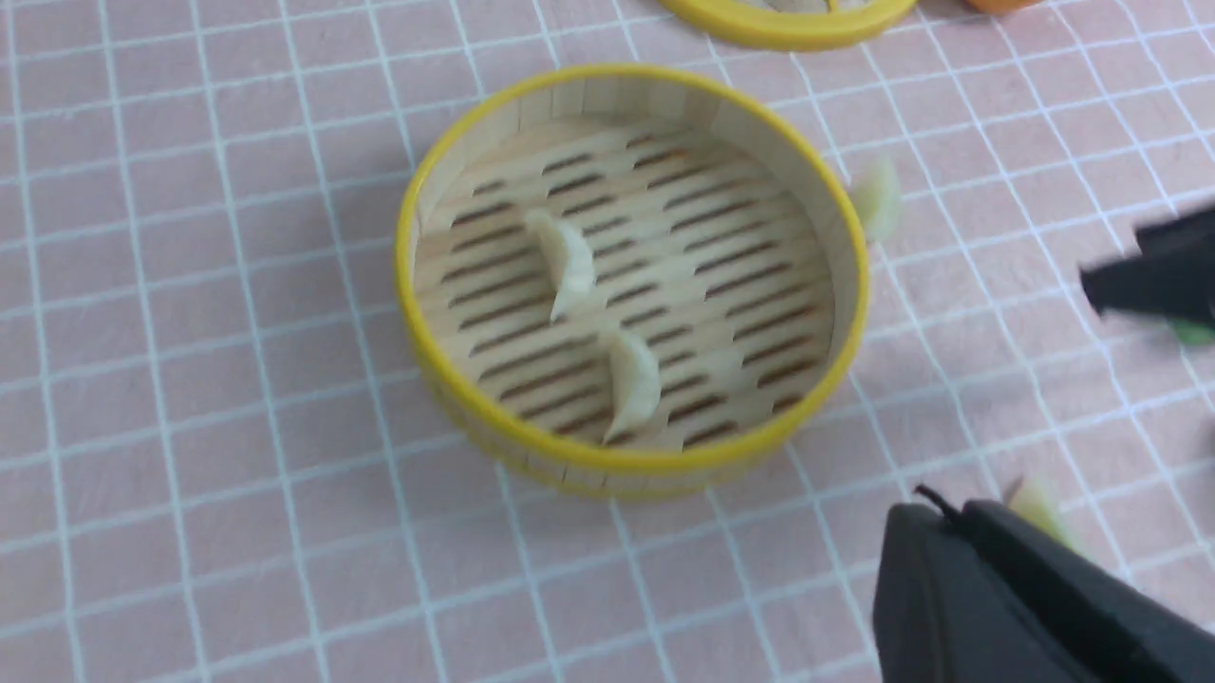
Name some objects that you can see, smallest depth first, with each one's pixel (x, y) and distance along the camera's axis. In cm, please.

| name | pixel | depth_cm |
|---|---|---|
| white dumpling | [633, 367] | 40.4 |
| white dumpling | [569, 257] | 42.0 |
| bamboo steamer basket | [719, 236] | 44.0 |
| white dumpling | [875, 195] | 48.9 |

